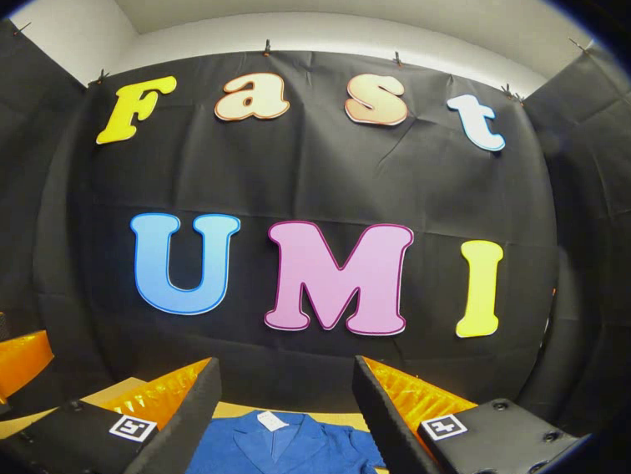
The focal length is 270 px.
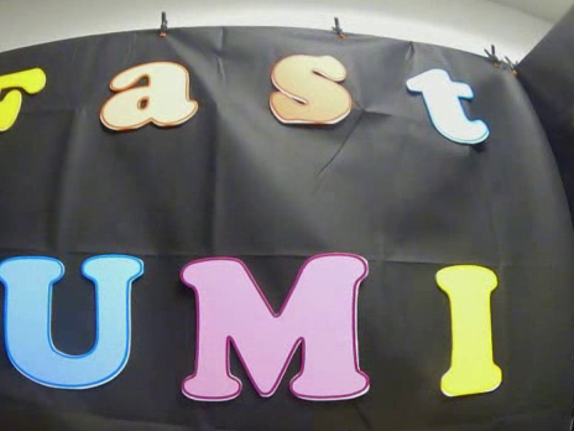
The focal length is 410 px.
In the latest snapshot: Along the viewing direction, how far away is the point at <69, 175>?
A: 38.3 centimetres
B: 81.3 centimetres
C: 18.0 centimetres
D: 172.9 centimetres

B: 81.3 centimetres

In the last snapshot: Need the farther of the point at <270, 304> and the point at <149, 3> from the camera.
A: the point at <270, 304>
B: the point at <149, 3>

B: the point at <149, 3>

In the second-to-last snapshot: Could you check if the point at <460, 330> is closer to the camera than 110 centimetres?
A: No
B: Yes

B: Yes

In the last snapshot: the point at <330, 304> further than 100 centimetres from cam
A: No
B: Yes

A: No

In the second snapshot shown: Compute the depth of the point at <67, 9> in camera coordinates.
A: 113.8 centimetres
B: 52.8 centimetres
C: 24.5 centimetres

A: 113.8 centimetres

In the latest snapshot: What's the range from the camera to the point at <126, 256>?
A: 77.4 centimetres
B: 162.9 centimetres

A: 77.4 centimetres

